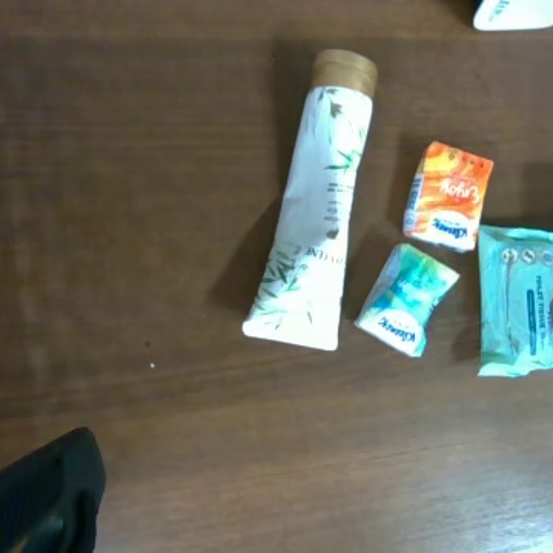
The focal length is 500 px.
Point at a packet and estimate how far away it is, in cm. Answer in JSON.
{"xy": [526, 254], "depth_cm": 38.6}
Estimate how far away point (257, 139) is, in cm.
38.3
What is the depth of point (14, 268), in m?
0.343
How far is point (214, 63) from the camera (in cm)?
37.9
